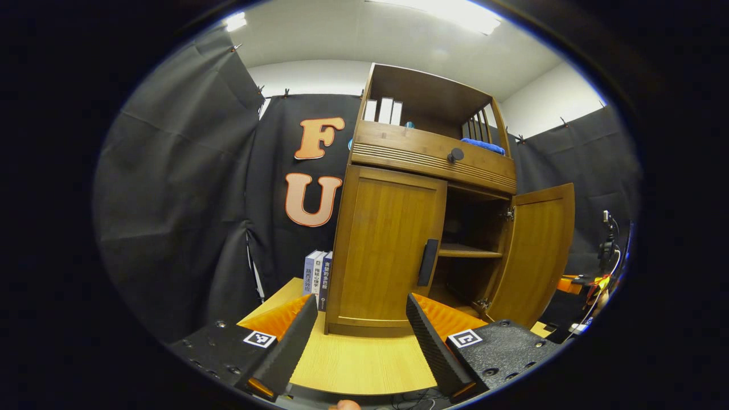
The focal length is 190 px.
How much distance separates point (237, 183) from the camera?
2.699ft

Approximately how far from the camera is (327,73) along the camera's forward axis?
50.66 inches

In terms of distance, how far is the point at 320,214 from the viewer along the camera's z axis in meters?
1.002

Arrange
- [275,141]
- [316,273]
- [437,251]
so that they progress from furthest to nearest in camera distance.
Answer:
1. [275,141]
2. [316,273]
3. [437,251]

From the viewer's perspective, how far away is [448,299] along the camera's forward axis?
2.178ft

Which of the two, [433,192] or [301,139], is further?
[301,139]

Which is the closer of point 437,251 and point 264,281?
point 437,251

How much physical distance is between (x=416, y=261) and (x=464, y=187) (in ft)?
0.951

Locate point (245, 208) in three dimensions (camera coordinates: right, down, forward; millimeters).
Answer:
(-696, 11, 909)

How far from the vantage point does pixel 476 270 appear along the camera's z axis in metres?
0.616

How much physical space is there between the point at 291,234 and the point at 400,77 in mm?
1111

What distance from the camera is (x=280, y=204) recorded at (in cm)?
100.0

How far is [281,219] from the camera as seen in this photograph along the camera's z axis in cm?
100.6

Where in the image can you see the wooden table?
[364, 364]

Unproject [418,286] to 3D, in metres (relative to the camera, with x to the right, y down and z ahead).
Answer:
(0.150, 0.247, 0.443)

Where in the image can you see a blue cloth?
(482, 145)

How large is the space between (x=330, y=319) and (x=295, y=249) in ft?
2.145

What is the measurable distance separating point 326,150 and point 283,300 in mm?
916

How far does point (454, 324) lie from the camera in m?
0.085
